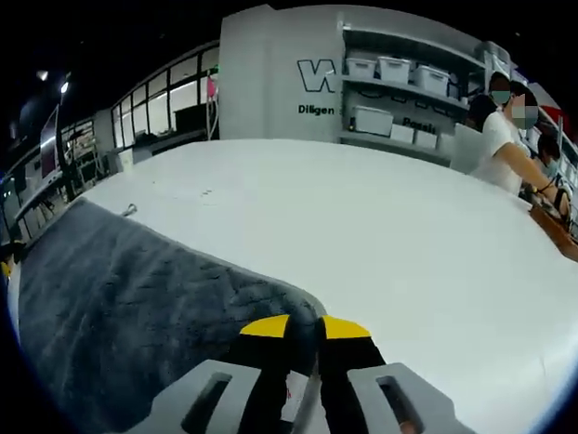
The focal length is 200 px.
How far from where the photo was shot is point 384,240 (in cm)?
20.3

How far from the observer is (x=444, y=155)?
1.452 m

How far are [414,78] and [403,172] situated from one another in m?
1.684

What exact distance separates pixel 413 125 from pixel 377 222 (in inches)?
93.38

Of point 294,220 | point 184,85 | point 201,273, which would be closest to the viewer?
point 201,273

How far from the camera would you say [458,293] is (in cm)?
12.5

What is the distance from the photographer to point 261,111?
223.6 centimetres

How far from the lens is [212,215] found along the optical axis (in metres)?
0.254

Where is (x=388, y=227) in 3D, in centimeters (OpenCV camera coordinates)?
(12.6, 1.2, 22.5)

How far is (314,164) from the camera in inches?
18.49

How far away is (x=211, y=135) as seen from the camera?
245.2cm

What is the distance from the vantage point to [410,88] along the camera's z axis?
120.5cm

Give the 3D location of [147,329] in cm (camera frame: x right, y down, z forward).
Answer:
(-10.3, 7.8, 9.5)

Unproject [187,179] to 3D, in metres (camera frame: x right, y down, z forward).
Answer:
(-0.230, -0.086, 0.397)

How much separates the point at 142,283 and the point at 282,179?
292 millimetres

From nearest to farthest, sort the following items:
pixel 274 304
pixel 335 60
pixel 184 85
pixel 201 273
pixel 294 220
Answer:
pixel 274 304
pixel 201 273
pixel 294 220
pixel 335 60
pixel 184 85

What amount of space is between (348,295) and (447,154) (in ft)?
7.081

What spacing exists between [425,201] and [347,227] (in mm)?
201

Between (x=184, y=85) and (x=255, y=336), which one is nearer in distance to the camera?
(x=255, y=336)

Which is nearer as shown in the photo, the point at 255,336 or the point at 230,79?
the point at 255,336

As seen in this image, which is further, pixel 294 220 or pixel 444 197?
pixel 444 197

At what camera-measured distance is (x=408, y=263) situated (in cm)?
16.8

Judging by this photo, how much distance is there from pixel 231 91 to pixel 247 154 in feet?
7.533
